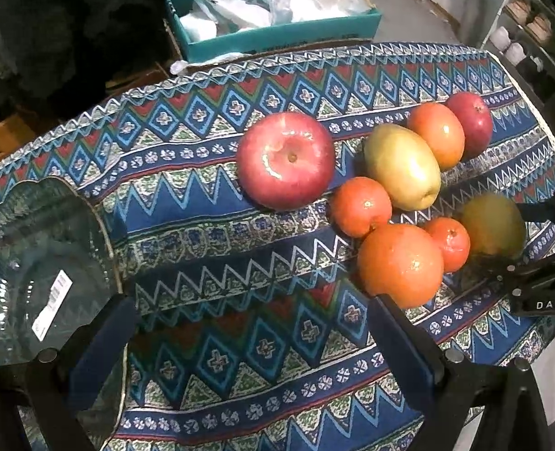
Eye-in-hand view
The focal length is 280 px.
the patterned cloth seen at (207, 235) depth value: 200 millimetres.
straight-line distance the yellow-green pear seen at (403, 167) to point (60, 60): 524 millimetres.
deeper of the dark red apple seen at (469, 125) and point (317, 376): The dark red apple seen at (469, 125).
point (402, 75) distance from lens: 287 millimetres.
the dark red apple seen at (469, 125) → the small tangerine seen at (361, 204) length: 167 millimetres.
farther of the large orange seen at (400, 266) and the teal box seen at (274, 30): The teal box.
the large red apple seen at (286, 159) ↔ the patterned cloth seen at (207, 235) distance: 79 millimetres.
